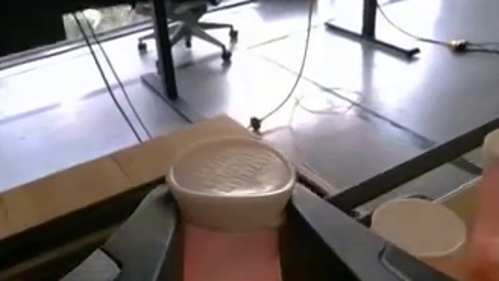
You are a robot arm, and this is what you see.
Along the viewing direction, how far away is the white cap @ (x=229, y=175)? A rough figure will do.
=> Approximately 99mm.
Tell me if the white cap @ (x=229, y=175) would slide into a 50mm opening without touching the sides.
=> yes
